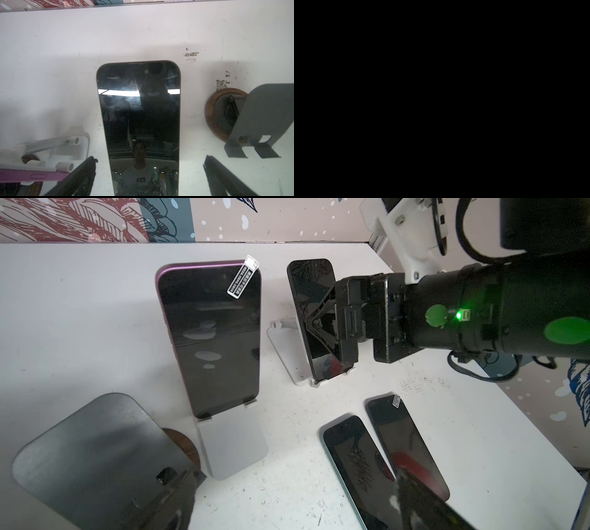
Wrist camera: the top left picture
how far do the fingers have to go forward to get to the empty grey stand at [268, 117]
(in millimeters) A rough figure will do.
About 46 mm along the axis.
How much should the claw move across and up or down to aim at the black phone at [139, 112], in millimeters? A rough figure will do.
The offset is 10 mm left and 31 mm up.
Calculate the end-effector-frame translation, excluding approach, that aligns the gripper with the empty grey stand at [268, 117]. (in millimeters) A rough figure will do.
Needs 142 mm right and 8 mm up to point at the empty grey stand at [268, 117].
